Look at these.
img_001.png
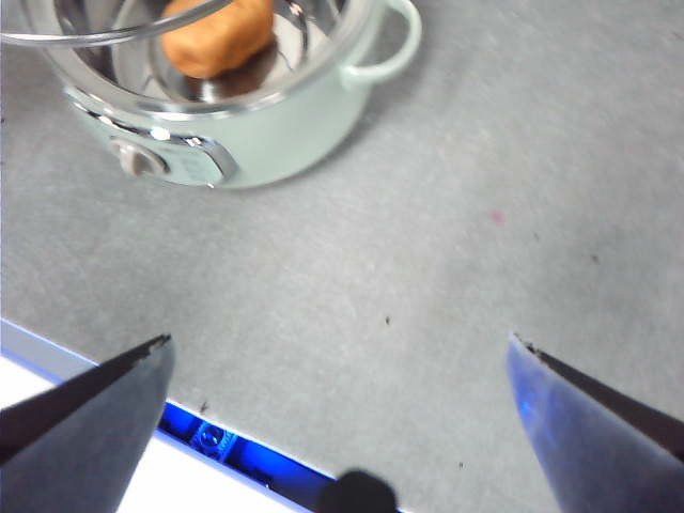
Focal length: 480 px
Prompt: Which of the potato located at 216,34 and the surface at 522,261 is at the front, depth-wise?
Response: The potato located at 216,34

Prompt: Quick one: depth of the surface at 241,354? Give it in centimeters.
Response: Roughly 39.9 cm

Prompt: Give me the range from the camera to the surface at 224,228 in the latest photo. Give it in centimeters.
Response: Roughly 42.4 cm

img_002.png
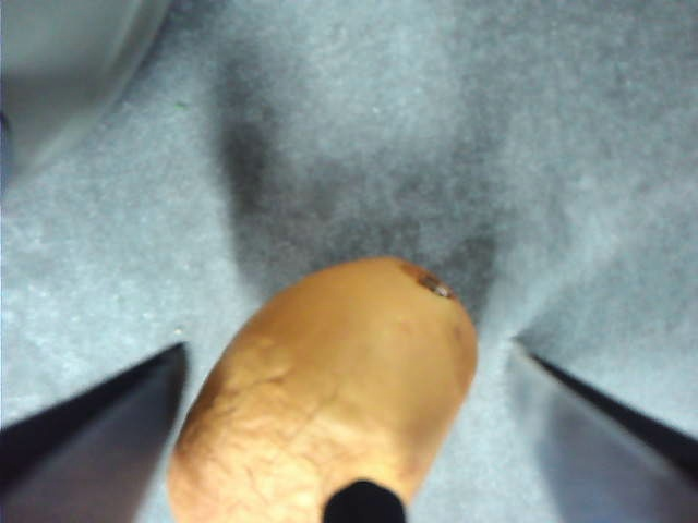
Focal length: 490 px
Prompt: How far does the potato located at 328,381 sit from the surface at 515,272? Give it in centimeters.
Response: Roughly 6.0 cm

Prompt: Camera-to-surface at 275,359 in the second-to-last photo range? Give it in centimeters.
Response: Roughly 39.9 cm

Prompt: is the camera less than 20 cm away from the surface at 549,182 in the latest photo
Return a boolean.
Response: True

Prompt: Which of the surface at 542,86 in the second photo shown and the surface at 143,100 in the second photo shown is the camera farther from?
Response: The surface at 143,100 in the second photo shown

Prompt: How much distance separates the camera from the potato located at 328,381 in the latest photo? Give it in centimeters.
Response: Roughly 10.3 cm

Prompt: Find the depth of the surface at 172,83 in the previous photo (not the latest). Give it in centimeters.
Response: Roughly 40.8 cm

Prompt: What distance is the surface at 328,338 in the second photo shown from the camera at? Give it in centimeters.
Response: Roughly 10.7 cm

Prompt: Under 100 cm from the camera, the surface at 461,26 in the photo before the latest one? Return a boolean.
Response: True

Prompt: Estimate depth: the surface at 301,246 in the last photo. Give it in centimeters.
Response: Roughly 14.7 cm

